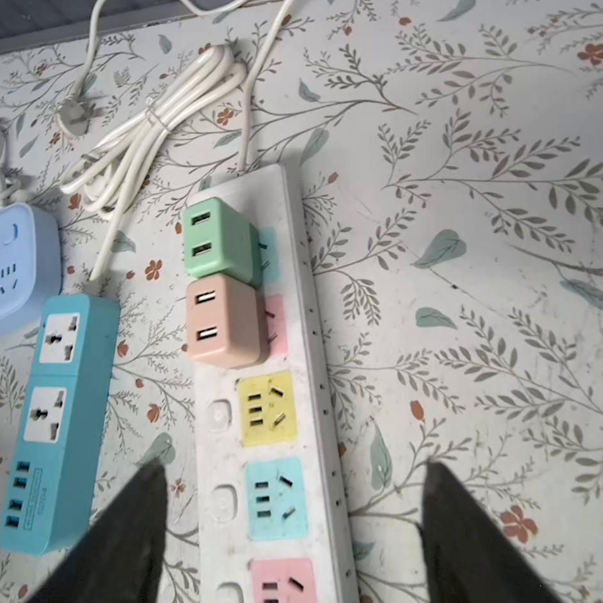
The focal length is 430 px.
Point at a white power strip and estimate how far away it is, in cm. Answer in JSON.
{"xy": [259, 591], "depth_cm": 21.2}
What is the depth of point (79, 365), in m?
0.30
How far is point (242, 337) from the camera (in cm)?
22.0
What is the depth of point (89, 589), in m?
0.06
